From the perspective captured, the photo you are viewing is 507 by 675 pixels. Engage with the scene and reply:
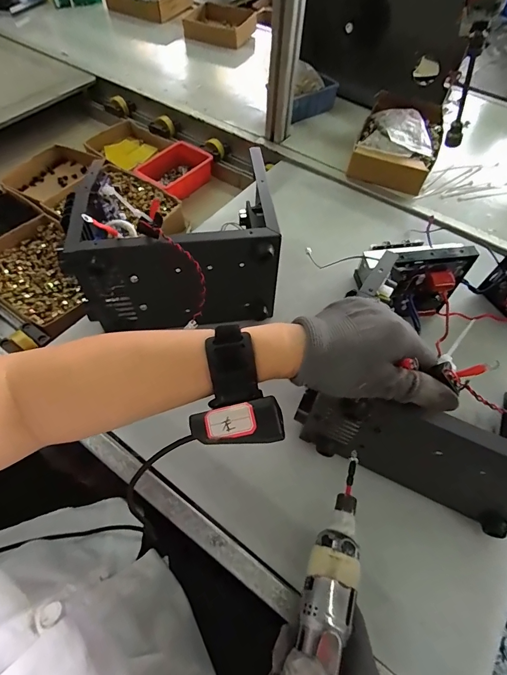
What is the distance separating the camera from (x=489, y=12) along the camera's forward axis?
16.85 inches

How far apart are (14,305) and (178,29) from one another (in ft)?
3.433

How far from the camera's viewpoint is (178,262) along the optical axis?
41.7 centimetres

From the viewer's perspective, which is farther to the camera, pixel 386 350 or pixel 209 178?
pixel 209 178

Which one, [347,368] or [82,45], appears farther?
[82,45]

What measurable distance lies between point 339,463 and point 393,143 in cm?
57.7

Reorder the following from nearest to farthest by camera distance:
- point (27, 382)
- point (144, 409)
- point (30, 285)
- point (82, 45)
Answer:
point (27, 382)
point (144, 409)
point (30, 285)
point (82, 45)

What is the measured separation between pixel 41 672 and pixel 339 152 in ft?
2.702

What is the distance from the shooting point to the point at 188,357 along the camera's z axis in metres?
0.280

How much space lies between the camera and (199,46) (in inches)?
41.15

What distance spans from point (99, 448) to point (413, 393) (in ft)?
1.095

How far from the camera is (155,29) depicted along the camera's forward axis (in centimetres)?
111.0

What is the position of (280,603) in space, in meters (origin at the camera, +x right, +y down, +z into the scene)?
(0.025, 0.245, 0.338)

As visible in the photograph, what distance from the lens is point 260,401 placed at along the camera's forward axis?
0.926 feet

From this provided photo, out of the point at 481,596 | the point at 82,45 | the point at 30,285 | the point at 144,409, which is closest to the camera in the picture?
the point at 144,409

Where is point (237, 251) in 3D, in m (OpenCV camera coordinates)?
(-0.018, -0.098, 0.417)

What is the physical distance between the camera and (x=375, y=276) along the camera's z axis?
37.7cm

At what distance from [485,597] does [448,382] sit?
22.3 centimetres

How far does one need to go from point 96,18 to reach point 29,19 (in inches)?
8.09

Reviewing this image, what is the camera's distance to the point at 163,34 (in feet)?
3.646

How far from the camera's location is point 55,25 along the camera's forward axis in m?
1.153

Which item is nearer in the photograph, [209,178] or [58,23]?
[209,178]

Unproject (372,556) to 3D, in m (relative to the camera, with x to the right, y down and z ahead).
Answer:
(0.122, 0.225, 0.378)
